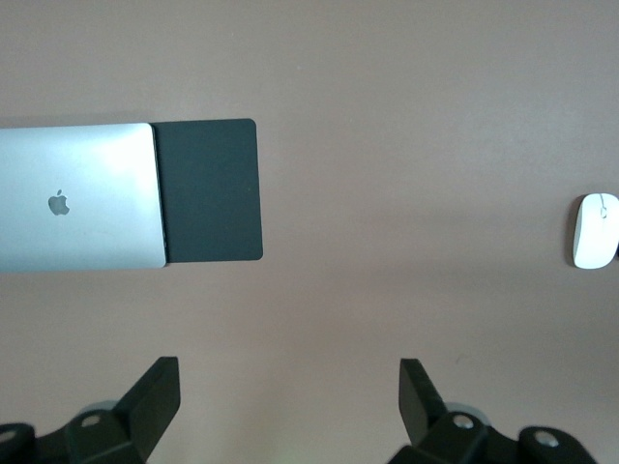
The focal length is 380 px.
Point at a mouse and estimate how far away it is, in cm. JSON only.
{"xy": [596, 237], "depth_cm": 53.6}
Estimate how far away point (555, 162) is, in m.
0.54
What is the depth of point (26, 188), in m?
0.55
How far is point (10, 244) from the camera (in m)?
0.56
